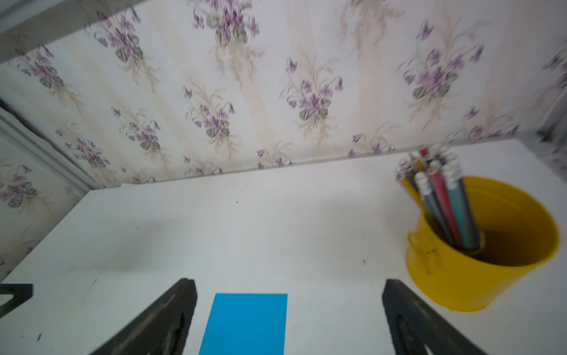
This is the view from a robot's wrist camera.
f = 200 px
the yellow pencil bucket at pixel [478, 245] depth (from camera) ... 19.0 cm
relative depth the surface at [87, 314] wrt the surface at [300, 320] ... 8.7 cm
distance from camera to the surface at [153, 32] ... 37.5 cm
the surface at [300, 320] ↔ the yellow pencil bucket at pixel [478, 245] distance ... 21.5 cm
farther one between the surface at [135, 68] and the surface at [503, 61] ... the surface at [135, 68]
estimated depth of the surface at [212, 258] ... 36.0 cm
